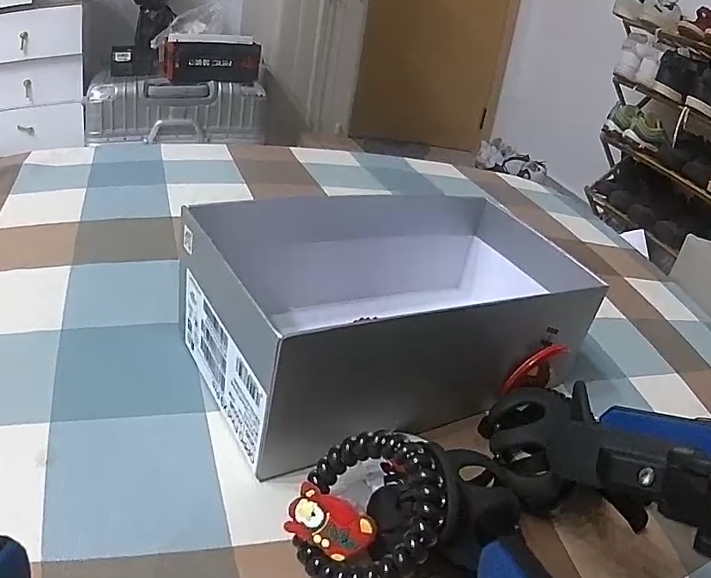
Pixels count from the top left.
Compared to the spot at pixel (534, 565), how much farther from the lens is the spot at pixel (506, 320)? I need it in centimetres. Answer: 11.5
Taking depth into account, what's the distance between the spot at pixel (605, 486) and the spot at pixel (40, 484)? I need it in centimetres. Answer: 19.2
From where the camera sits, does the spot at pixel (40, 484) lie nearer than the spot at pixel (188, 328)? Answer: Yes.
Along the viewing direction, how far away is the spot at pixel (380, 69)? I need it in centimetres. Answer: 212.0
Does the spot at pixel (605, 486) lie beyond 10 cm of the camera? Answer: Yes.
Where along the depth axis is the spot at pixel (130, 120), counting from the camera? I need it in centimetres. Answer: 122.2
